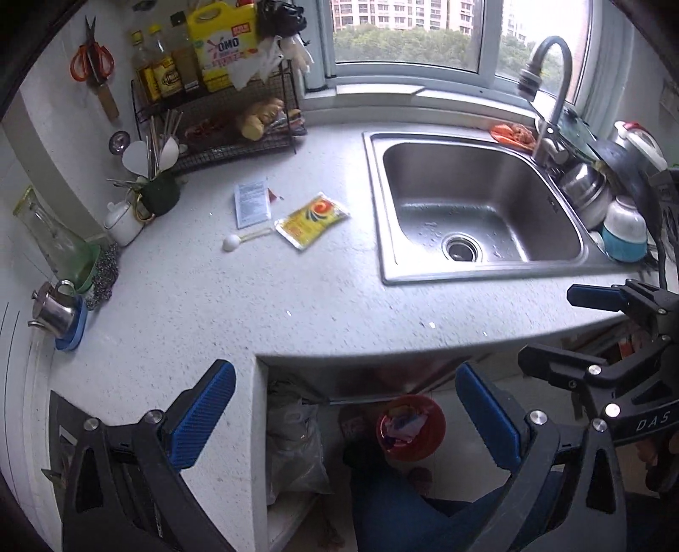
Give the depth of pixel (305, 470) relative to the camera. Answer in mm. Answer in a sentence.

The scene depth at pixel (305, 470) is 650 millimetres.

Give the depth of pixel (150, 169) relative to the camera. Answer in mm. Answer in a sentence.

The scene depth at pixel (150, 169) is 364 millimetres.

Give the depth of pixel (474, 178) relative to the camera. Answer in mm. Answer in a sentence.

The scene depth at pixel (474, 178) is 535 millimetres.

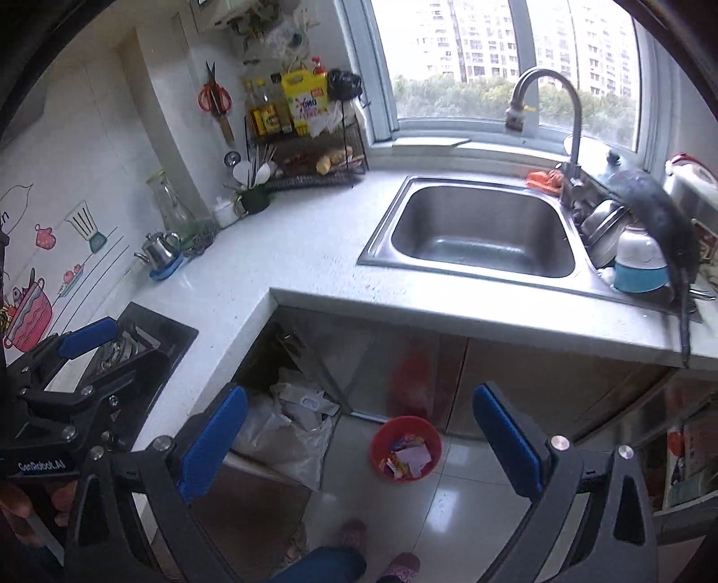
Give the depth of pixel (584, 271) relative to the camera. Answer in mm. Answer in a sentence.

The scene depth at pixel (584, 271) is 354 millimetres.

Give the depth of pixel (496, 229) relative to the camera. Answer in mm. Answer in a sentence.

The scene depth at pixel (496, 229) is 660 millimetres.

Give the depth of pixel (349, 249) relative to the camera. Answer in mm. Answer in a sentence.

The scene depth at pixel (349, 249) is 504 millimetres.

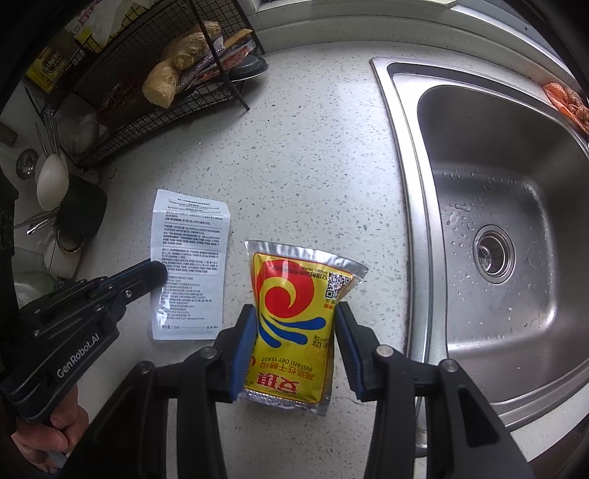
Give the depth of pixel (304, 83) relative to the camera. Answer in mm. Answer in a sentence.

The scene depth at pixel (304, 83) is 196 millimetres.

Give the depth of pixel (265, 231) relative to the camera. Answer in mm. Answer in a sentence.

The scene depth at pixel (265, 231) is 168 millimetres.

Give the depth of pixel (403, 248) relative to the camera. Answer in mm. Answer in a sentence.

The scene depth at pixel (403, 248) is 139 millimetres.

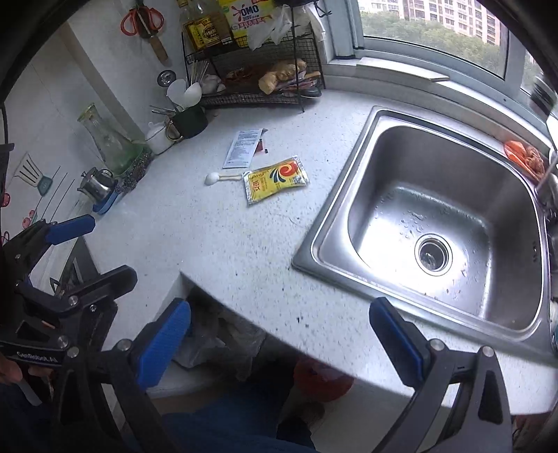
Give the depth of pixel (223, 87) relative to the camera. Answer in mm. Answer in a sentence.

The scene depth at pixel (223, 87) is 451 millimetres.

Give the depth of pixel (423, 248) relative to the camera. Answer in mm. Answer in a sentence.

The scene depth at pixel (423, 248) is 380 millimetres.

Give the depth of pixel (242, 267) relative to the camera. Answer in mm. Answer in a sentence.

The scene depth at pixel (242, 267) is 234 millimetres.

